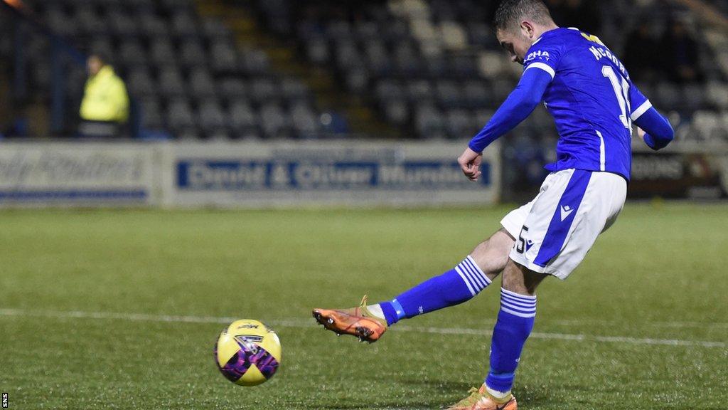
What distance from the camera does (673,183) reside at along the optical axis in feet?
133

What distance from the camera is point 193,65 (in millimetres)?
44937

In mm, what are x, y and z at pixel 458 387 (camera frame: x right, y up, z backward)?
(431, -835, -10500)

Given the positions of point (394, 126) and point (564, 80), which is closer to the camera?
point (564, 80)

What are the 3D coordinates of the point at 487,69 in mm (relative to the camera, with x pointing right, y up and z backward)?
(2692, 2956, -50031)

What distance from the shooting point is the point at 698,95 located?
50062 mm

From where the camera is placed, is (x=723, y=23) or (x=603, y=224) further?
(x=723, y=23)

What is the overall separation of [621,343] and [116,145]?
23515 mm

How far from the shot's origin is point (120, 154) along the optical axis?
35719 millimetres

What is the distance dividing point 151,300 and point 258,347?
752 cm

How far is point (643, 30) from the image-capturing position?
4581 cm

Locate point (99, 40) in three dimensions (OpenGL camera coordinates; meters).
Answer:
(-5.01, 3.12, -43.41)

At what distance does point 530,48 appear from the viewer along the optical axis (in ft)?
30.4

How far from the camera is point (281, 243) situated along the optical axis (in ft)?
84.6

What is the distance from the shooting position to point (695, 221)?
111 ft

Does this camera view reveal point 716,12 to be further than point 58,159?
Yes

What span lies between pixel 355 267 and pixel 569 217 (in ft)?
40.1

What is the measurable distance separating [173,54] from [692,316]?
101 feet

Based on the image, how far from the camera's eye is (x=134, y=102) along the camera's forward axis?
130ft

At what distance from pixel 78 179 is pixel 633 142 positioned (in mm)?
10220

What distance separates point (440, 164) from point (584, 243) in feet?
96.4

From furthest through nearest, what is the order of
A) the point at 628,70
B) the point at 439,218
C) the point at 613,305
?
the point at 628,70
the point at 439,218
the point at 613,305

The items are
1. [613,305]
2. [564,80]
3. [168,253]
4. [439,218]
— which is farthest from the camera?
[439,218]
